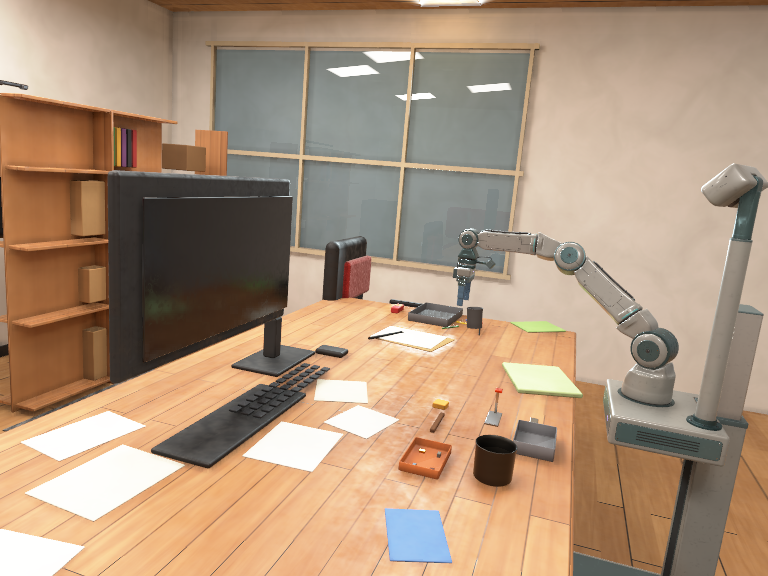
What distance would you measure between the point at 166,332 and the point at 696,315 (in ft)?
13.814

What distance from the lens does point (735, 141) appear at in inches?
167.24

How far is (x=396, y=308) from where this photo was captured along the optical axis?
3542mm

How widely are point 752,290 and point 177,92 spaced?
5455 mm

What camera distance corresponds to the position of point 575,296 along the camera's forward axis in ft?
15.709

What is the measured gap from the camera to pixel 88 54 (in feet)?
15.515

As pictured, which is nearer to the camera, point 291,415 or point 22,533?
point 22,533

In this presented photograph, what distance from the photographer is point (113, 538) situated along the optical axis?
1253 millimetres

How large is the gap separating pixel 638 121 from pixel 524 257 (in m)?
1.370

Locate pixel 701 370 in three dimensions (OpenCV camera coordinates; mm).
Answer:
(2549, 662, 4566)

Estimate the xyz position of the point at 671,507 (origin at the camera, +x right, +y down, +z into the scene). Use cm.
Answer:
(151.3, 115.5, 299.3)

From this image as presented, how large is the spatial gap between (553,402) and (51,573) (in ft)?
5.798

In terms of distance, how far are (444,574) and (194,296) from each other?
110.7 cm

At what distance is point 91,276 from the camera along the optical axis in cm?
374.7

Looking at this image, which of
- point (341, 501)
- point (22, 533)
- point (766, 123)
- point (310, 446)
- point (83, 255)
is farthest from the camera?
point (766, 123)

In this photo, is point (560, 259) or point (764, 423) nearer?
point (560, 259)

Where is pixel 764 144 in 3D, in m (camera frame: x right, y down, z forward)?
(2.805, -1.058, 4.193)

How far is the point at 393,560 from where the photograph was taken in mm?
1252

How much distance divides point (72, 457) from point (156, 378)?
0.626 metres

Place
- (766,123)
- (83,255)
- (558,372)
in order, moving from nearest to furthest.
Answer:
(558,372) < (83,255) < (766,123)

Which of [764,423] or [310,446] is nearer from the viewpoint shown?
[310,446]

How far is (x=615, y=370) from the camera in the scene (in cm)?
477.8

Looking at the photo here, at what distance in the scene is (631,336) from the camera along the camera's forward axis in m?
1.763
